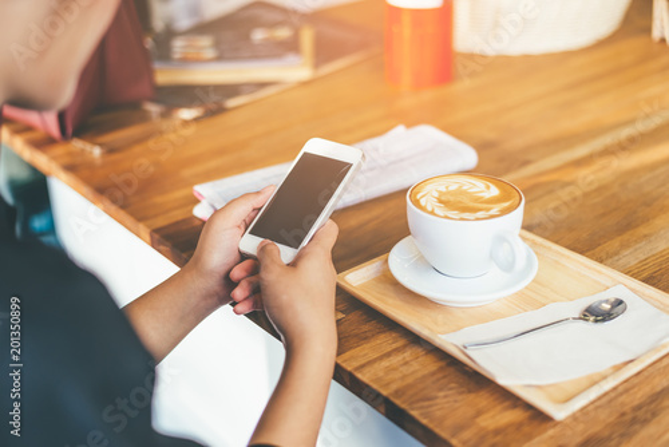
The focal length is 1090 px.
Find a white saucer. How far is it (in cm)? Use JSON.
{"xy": [451, 285], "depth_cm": 95.7}
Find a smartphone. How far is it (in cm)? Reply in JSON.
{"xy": [304, 198], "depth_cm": 103.1}
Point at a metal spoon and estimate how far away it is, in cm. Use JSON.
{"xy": [586, 315], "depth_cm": 92.4}
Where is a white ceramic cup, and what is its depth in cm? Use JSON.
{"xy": [468, 240], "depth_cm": 92.9}
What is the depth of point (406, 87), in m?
1.487
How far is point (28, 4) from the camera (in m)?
1.043
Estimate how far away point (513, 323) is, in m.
0.925
